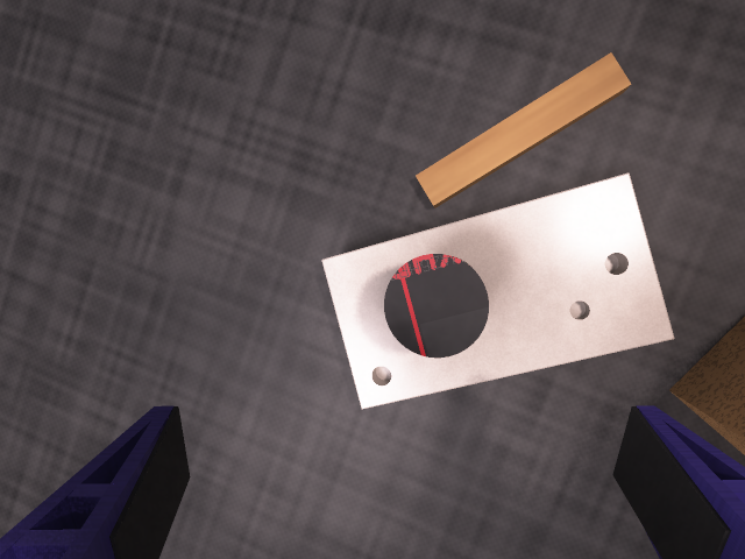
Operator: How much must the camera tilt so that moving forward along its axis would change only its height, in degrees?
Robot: 10 degrees
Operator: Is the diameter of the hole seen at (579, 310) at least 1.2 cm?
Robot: no
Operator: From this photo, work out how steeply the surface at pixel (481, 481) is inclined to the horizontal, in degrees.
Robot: 0 degrees
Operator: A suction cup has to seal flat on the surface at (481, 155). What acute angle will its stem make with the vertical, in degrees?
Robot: 0 degrees
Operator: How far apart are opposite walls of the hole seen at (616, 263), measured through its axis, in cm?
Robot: 0.8 cm
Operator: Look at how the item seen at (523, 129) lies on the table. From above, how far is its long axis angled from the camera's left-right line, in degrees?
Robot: 31 degrees
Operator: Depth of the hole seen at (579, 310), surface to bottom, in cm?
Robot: 0.7 cm
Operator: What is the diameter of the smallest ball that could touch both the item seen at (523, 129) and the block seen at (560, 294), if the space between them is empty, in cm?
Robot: 0.9 cm
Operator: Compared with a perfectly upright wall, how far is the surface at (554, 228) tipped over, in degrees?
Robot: 90 degrees
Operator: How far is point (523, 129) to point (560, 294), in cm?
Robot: 6.4 cm
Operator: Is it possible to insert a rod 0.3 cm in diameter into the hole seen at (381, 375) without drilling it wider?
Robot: yes
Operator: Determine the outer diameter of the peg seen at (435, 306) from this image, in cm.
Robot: 2.9 cm
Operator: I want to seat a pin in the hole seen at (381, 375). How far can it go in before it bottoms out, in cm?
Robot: 0.9 cm
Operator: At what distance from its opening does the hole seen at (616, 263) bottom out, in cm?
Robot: 1.1 cm
